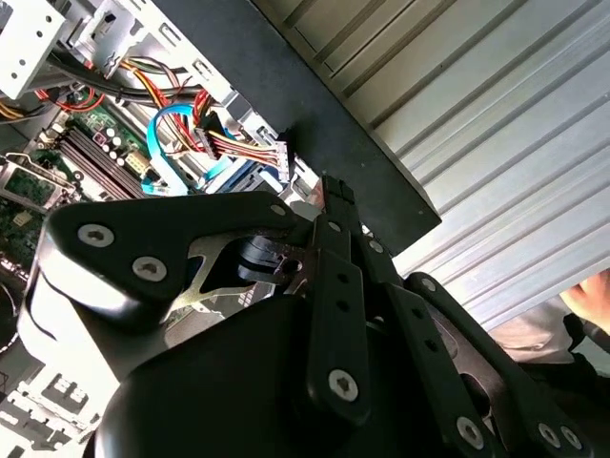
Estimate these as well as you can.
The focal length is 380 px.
Is the spot at (361, 401) in front of the spot at (523, 90), as seen from the camera? -> yep
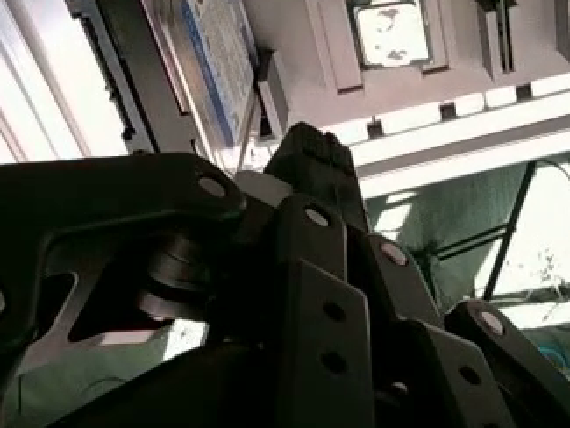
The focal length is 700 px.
Is the spot at (551, 148) in front of the spot at (486, 213), as seen from the camera? -> yep
